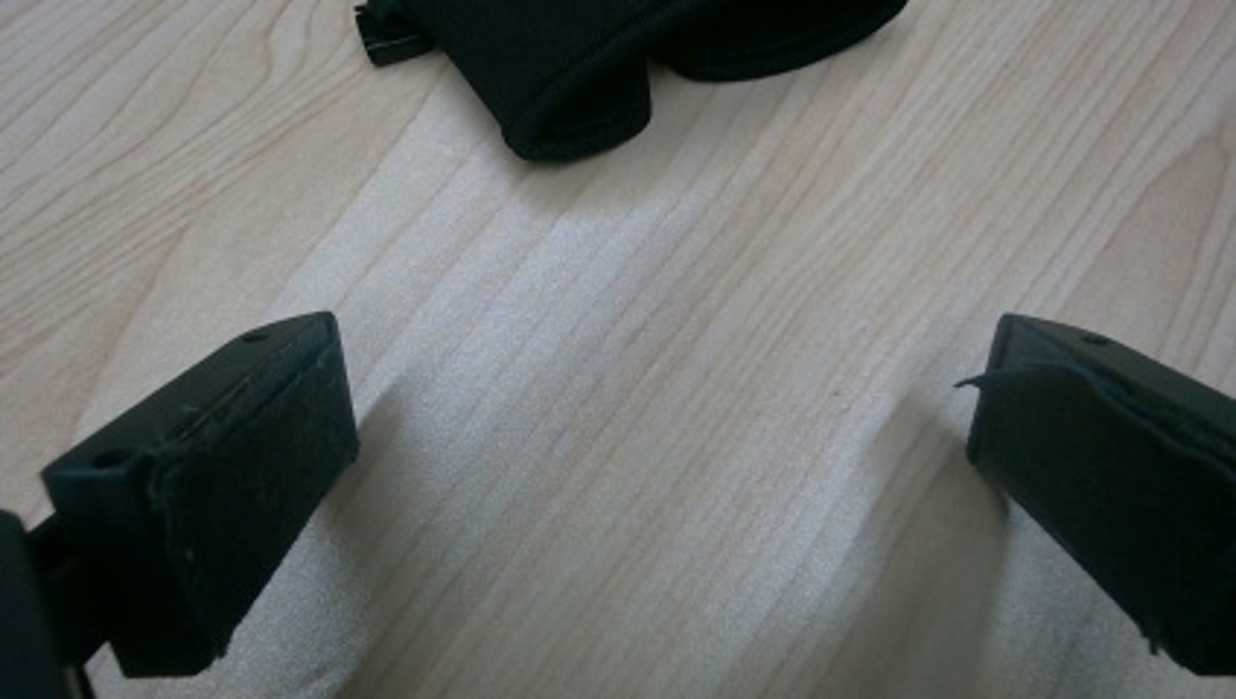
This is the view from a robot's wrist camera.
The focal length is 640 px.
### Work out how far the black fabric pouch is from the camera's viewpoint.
about 0.100 m

